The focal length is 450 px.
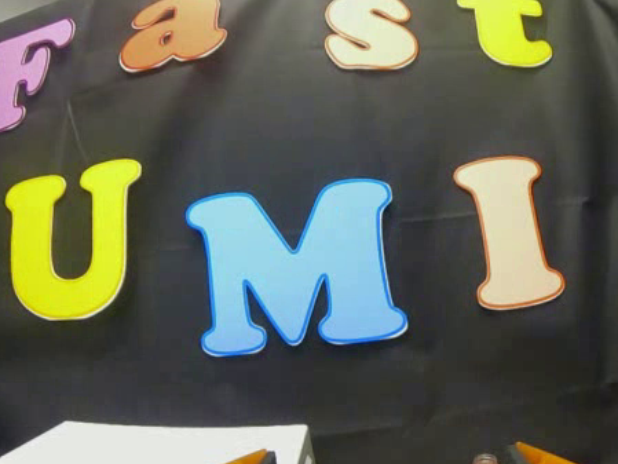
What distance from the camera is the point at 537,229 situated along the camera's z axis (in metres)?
0.676

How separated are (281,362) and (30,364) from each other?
0.502m

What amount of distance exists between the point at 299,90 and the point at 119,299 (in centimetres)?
51.9

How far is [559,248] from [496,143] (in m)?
0.239

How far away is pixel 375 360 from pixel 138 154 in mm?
577

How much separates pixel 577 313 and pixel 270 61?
75.7 cm

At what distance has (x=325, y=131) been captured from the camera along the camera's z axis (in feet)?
2.422

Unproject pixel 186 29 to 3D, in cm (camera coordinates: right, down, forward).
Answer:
(-26.3, -46.4, 78.2)

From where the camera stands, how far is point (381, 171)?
0.723 m

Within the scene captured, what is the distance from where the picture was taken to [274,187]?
28.65 inches

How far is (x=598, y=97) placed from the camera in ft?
2.278

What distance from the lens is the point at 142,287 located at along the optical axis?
2.345ft

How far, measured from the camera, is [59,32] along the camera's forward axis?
0.797m

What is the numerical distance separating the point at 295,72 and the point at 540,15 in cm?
54.9

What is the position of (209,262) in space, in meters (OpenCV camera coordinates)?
(-0.165, 0.054, 0.713)

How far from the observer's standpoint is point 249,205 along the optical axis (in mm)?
725

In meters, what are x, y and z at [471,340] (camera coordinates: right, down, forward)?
(0.262, 0.200, 0.659)

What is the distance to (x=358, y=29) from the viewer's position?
77.0 centimetres
